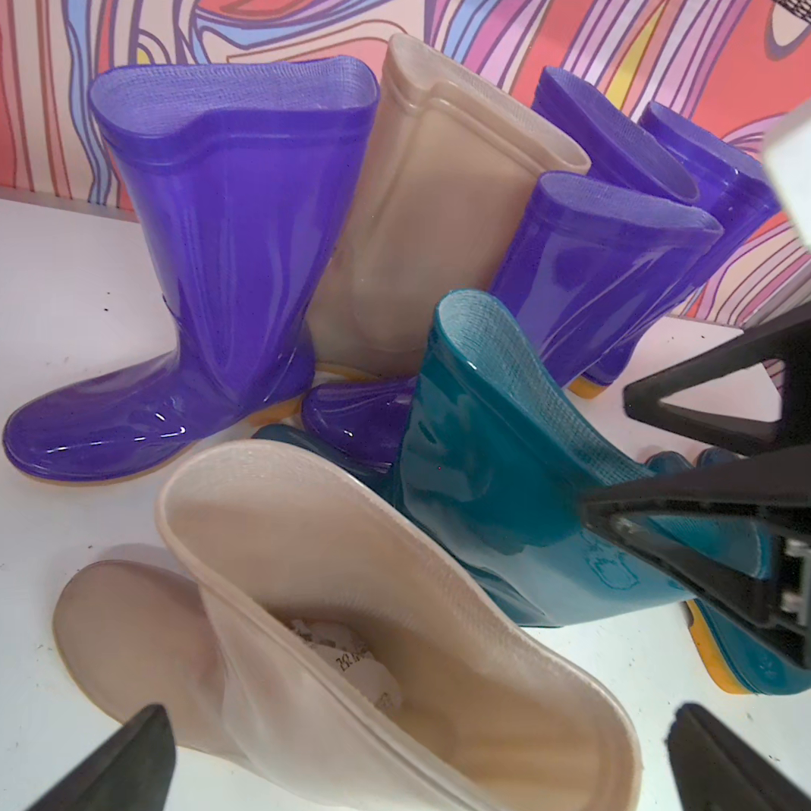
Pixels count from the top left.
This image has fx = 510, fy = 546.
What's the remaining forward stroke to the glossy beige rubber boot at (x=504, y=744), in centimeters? 7.5 cm
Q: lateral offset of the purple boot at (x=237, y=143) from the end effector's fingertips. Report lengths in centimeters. Left by 9.1 cm
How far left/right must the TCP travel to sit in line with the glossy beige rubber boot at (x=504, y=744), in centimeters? Right by 3.6 cm
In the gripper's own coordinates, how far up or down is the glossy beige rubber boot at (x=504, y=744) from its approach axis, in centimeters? Down by 11.2 cm
